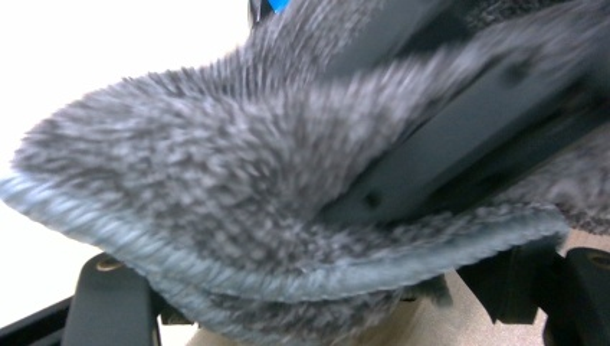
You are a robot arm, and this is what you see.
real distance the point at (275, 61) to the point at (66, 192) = 4.2 cm
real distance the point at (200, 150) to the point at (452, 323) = 8.9 cm
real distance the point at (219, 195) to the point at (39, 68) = 15.7 cm
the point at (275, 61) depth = 6.1 cm
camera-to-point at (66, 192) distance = 4.6 cm
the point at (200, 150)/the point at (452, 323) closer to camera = the point at (200, 150)
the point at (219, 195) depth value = 5.0 cm
